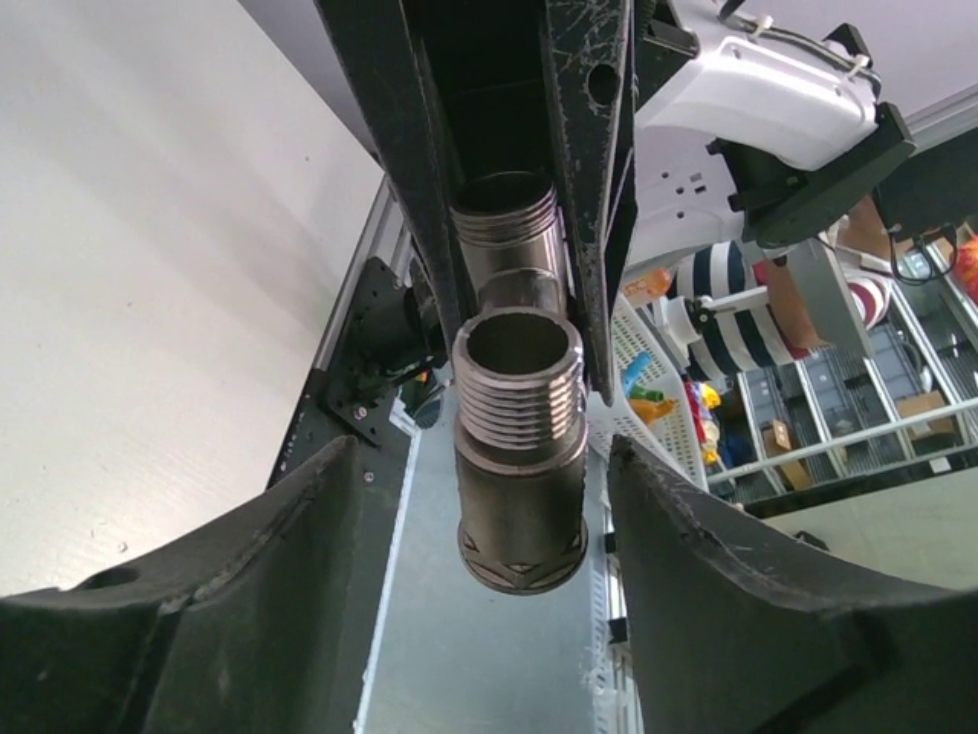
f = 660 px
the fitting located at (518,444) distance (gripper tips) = 4.6 centimetres
